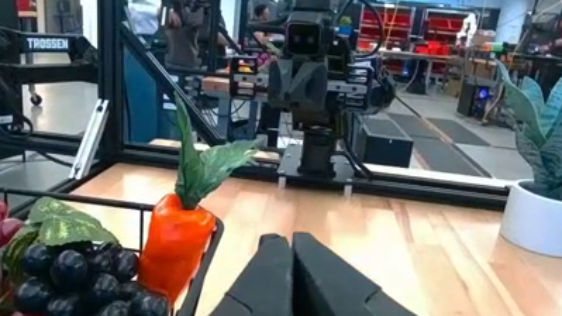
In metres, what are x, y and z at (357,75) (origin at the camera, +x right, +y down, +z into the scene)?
(0.111, -0.122, 0.701)

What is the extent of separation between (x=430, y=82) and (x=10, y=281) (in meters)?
5.490

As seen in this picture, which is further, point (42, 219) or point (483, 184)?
point (483, 184)

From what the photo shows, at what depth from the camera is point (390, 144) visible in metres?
2.525

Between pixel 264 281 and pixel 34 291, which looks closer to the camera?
pixel 264 281

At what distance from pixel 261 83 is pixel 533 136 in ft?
1.188

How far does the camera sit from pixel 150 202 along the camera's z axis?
0.641 meters

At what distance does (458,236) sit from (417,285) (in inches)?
6.94

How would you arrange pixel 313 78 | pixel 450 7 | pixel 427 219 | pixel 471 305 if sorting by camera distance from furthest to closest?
pixel 450 7, pixel 427 219, pixel 313 78, pixel 471 305

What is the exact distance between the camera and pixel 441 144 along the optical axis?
13.101ft

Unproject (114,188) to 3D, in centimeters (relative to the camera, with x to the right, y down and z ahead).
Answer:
(-25.5, 4.6, 68.1)

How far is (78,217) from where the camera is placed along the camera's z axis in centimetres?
26.4

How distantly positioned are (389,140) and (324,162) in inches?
71.56

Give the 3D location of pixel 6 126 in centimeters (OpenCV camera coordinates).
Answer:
(-52.9, -6.2, 84.5)

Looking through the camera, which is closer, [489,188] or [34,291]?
[34,291]

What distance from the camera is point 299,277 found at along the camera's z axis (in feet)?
0.287

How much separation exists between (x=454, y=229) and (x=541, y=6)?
518.8 centimetres

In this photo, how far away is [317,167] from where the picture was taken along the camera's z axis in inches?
30.73

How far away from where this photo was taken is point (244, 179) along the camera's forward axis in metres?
0.791

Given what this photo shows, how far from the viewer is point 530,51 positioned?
4.922 metres

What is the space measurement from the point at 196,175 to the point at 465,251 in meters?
0.417

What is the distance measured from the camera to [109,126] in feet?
2.587

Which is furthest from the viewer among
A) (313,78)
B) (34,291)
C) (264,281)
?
(313,78)
